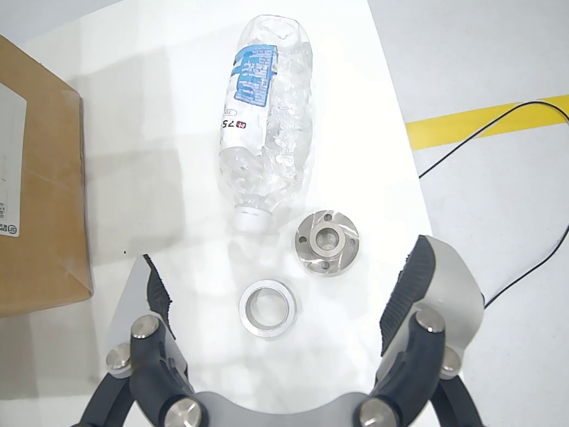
### Quick question, how long is the crushed plastic bottle?
1) 0.160m 2) 0.089m 3) 0.290m
1) 0.160m

